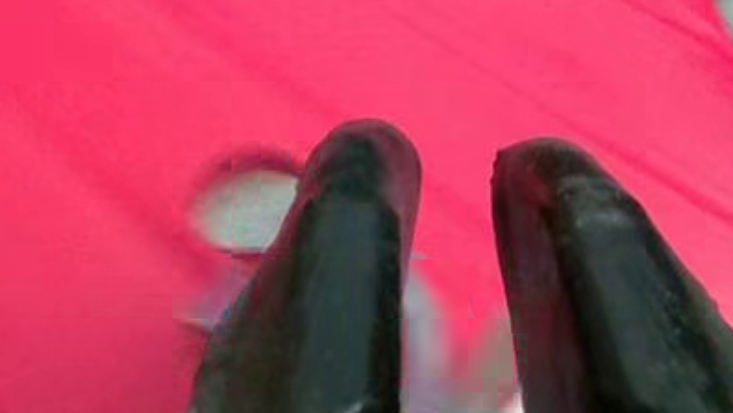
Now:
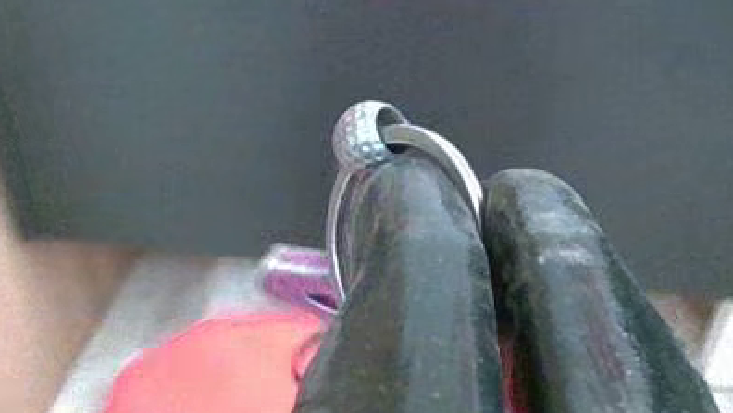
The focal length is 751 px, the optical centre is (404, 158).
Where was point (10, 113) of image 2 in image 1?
out of view
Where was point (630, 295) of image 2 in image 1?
on the gripper
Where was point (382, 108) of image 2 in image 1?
moved
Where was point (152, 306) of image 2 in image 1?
hidden
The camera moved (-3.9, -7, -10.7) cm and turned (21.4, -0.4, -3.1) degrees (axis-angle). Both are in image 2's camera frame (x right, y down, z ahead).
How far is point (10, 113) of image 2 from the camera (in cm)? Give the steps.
Match in image 1: out of view, so can't triangulate
Depth by eye ≈ 65.9 cm
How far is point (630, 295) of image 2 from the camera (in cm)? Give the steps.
Match in image 1: it moves with the camera, so can't triangulate
Depth by eye ≈ 6.8 cm
